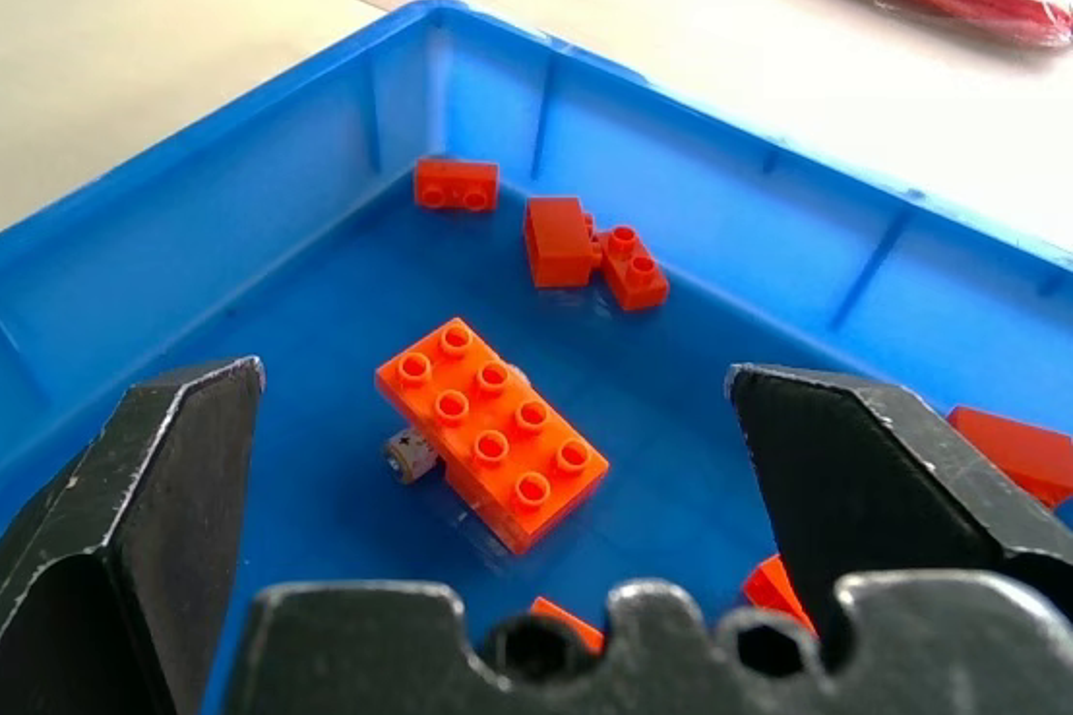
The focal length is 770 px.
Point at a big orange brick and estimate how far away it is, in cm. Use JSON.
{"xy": [490, 433], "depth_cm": 19.4}
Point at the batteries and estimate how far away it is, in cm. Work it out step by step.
Location: (409, 456)
Endpoints: (395, 436), (423, 473)
Apparent size = √((423 - 395)² + (473 - 436)²) = 46 px
True size ≈ 1.3 cm
Depth = focal length · true size / apparent size = 770 · 1.3 / 46 = 21.8 cm
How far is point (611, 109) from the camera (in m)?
0.25
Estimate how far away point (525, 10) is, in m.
0.40
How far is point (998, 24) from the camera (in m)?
0.39
